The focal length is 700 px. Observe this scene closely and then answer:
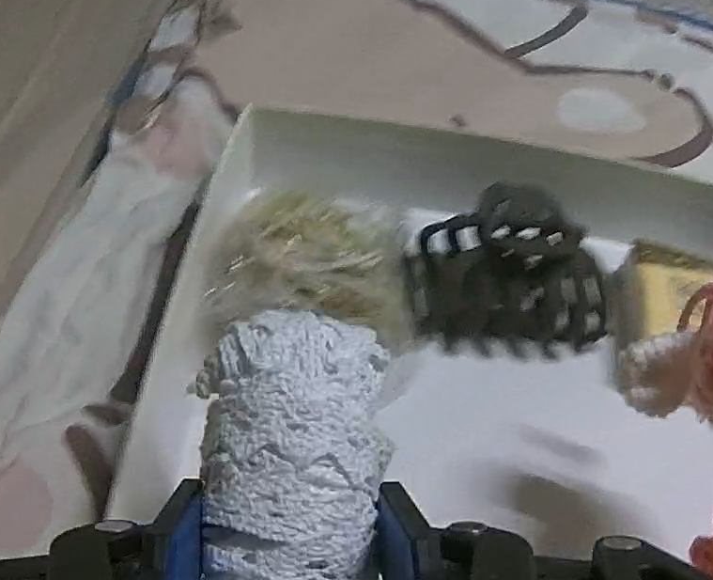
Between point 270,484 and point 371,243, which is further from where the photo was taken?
point 371,243

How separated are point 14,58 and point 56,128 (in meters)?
0.09

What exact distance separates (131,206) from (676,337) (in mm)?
229

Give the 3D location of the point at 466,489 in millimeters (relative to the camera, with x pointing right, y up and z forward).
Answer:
(42, -73, 252)

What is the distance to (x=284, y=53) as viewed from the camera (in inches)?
15.71

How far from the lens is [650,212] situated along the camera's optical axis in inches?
13.43

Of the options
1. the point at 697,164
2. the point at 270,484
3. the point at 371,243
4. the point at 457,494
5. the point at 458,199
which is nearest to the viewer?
the point at 270,484

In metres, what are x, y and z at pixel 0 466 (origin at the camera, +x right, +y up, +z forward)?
(-0.121, -0.059, 0.211)

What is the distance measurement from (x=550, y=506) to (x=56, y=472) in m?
0.18

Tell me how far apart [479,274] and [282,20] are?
0.761 ft

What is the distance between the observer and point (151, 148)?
32.1cm

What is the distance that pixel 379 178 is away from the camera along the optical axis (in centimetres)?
33.9

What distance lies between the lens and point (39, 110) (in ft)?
1.25

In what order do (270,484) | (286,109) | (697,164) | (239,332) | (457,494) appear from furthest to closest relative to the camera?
(697,164)
(286,109)
(457,494)
(239,332)
(270,484)

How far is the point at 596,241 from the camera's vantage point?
0.35m

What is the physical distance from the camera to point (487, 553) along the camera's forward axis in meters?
0.10

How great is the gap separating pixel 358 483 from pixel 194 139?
0.24 meters

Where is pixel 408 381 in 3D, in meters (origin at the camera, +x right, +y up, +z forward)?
(0.021, -0.036, 0.280)

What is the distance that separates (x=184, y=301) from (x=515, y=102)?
0.902 feet

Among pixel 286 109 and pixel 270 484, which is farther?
pixel 286 109

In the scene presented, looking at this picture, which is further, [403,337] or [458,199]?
[458,199]

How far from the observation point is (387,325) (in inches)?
10.02

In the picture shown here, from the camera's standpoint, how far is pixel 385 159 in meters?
0.33
